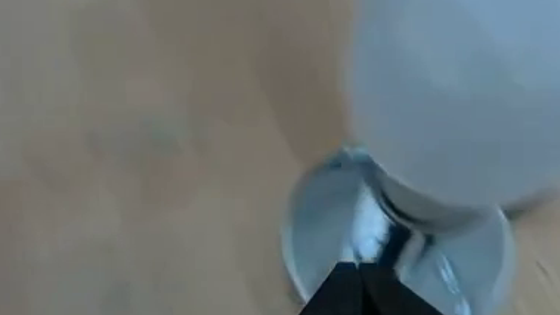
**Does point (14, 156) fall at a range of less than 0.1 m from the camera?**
No.

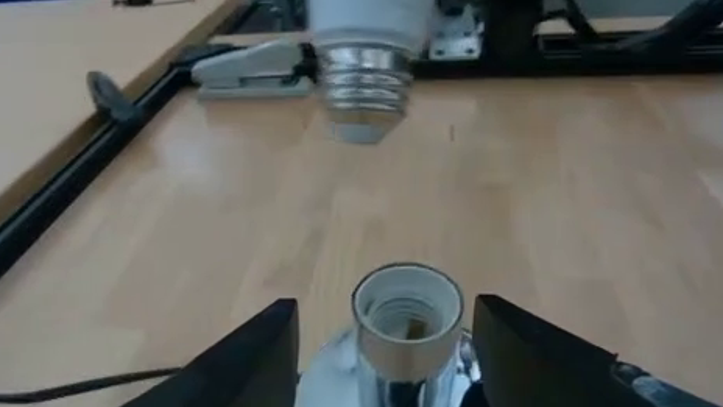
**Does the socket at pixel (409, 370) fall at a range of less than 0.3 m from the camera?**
Yes.

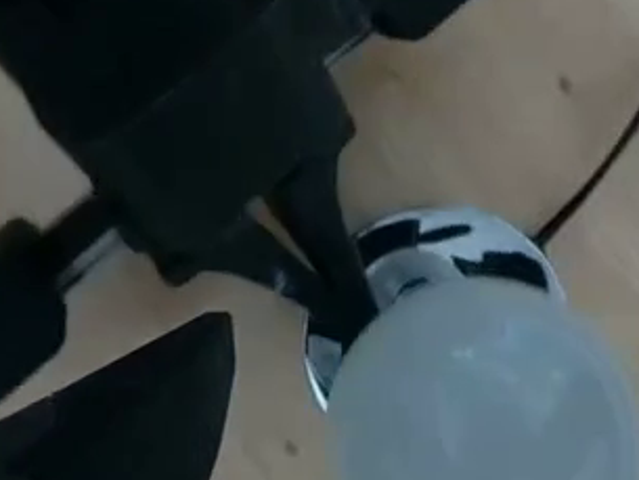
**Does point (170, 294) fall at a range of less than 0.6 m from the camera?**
Yes.

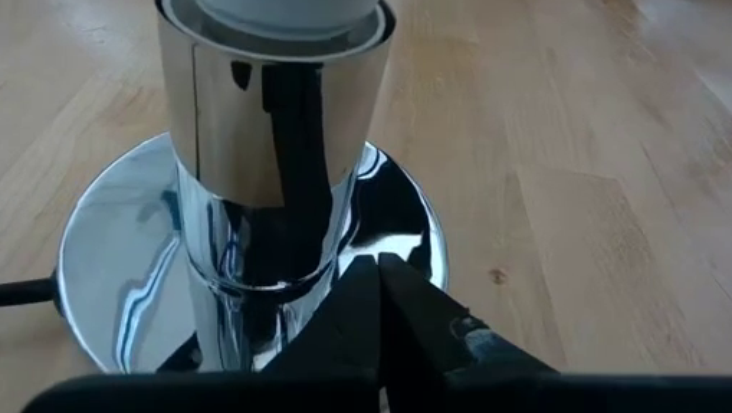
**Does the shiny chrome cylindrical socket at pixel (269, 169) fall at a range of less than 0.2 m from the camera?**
Yes.

